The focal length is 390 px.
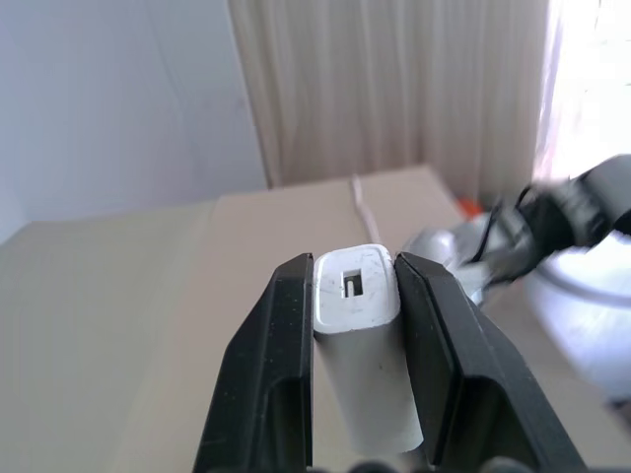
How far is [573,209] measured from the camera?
1.102ft

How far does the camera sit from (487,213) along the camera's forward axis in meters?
0.37

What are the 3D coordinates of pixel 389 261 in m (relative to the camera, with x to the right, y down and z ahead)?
(0.019, 0.006, 0.101)

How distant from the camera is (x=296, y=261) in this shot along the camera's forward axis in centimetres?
9.2

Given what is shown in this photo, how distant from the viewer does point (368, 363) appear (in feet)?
0.28

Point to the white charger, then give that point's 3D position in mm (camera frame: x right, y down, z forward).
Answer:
[364, 340], at (10, 22, 82)

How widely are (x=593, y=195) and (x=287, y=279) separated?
1.190ft

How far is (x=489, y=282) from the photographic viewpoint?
31.5cm

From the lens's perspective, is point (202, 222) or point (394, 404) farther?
point (202, 222)

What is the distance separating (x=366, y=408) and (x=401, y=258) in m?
0.04

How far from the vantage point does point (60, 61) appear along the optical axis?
2.991 ft

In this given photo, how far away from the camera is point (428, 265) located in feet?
0.29

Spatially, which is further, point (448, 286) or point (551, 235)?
point (551, 235)

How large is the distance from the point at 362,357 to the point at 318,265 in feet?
0.09

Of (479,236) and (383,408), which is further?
(479,236)

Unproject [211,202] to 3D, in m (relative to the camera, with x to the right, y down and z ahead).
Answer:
(-0.203, -0.070, 0.752)

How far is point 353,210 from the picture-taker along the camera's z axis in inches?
24.66
